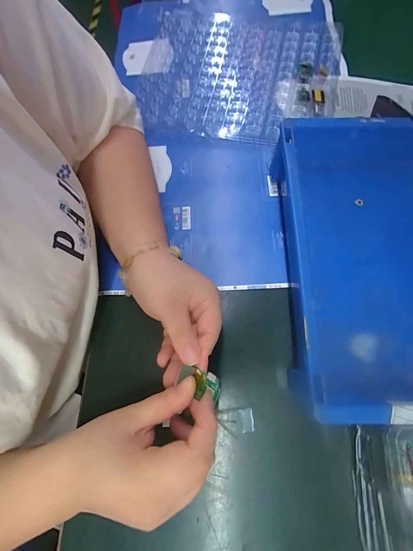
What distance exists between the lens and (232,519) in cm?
24.2

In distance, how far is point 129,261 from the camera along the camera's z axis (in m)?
0.259

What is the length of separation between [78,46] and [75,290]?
0.733 feet

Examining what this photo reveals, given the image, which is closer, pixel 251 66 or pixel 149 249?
pixel 149 249

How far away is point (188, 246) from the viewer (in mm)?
327

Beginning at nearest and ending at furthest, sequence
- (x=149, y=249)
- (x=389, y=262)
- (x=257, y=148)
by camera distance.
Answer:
(x=149, y=249) < (x=389, y=262) < (x=257, y=148)

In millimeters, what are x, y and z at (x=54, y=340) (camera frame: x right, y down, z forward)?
(-129, 55, 221)

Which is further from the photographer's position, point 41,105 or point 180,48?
point 180,48

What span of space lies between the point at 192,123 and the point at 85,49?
16.1 cm

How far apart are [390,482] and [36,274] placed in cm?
31.4

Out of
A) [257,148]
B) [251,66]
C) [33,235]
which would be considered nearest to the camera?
[33,235]

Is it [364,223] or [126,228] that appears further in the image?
[364,223]

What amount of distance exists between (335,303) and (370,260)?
6.9cm

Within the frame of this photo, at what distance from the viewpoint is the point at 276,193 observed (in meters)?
0.336

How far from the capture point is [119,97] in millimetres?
273

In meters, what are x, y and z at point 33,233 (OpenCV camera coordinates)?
(-0.123, -0.030, 0.184)

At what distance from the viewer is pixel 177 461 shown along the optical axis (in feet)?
0.521

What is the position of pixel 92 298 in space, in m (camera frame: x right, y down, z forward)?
(-0.116, 0.023, 0.263)

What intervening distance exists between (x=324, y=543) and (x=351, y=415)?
0.138 metres

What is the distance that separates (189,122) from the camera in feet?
1.239

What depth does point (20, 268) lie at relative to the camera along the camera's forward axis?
179mm

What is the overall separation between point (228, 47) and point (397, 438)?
22.08 inches

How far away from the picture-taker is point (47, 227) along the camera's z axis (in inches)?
7.70
